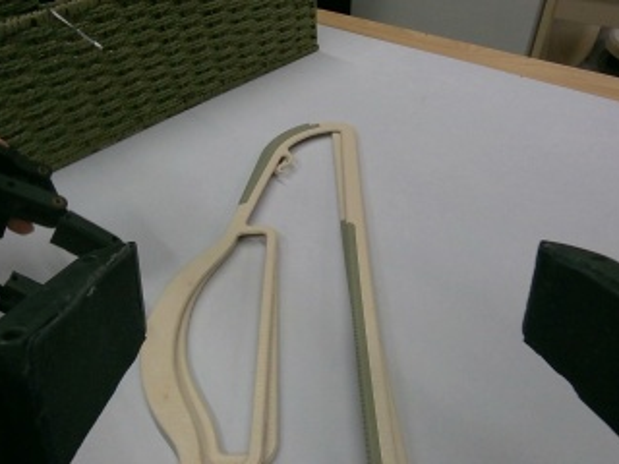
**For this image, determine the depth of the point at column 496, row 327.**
22 centimetres

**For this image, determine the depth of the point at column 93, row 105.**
36 centimetres

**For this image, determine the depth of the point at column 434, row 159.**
34 centimetres

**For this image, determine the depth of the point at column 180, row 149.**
37 centimetres

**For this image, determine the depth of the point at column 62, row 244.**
23 centimetres

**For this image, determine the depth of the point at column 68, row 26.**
32 centimetres

